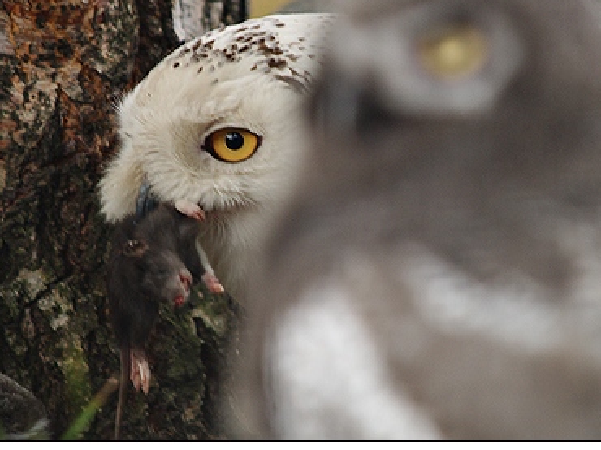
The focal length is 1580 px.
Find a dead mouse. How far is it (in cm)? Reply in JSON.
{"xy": [147, 285], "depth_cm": 87.9}
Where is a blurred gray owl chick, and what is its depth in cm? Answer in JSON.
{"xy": [496, 236], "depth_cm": 62.3}
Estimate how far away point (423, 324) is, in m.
0.602
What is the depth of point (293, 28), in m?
0.875
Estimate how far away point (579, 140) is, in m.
0.637
